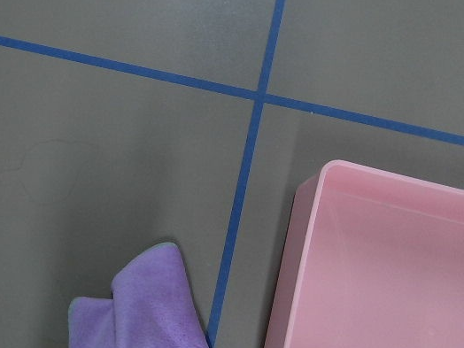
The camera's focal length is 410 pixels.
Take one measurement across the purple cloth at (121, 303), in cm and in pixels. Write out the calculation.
Actual size ≈ 11.5 cm
Edges: (72, 303), (192, 303)
Apparent size = 192 − 72 = 120 px
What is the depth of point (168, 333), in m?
0.357
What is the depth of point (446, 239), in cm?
40.8
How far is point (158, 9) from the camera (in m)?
0.453
